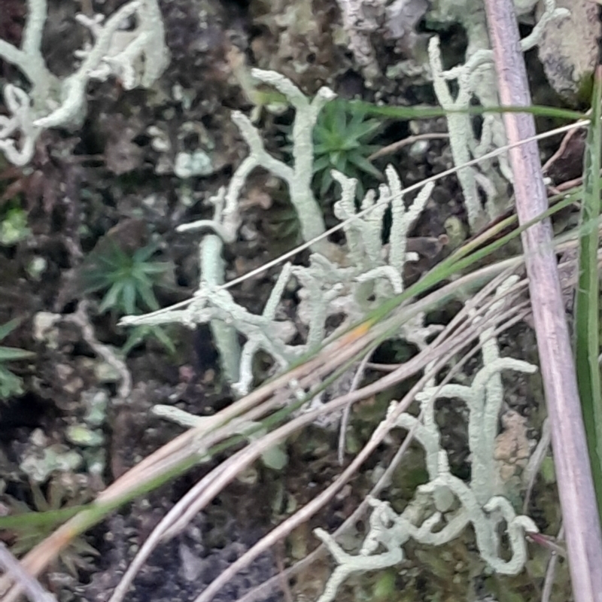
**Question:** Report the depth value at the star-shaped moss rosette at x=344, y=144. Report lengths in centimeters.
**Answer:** around 11.7 cm

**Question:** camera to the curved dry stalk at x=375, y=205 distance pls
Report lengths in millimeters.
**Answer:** around 111 mm

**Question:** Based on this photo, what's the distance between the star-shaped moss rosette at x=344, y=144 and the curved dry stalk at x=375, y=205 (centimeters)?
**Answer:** around 1.0 cm

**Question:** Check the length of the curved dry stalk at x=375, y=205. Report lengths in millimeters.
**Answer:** around 54 mm

